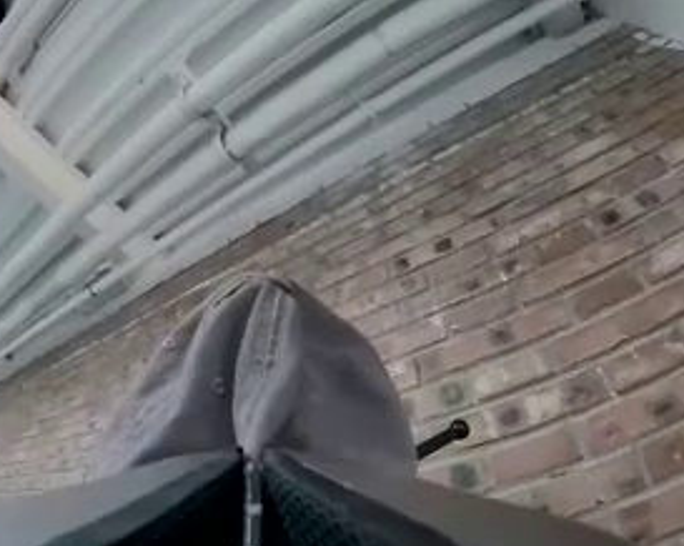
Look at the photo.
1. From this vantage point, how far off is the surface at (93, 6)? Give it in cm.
93.4 centimeters
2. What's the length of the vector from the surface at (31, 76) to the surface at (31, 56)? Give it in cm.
8.1 centimeters
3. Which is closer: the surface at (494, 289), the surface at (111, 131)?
the surface at (494, 289)
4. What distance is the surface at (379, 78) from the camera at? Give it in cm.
96.7 centimeters
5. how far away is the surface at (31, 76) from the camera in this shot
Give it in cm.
103.3 centimeters
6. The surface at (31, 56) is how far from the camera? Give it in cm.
99.1 centimeters
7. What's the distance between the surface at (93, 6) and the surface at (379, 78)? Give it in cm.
100.3 centimeters
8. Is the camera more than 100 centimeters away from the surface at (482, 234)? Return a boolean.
false
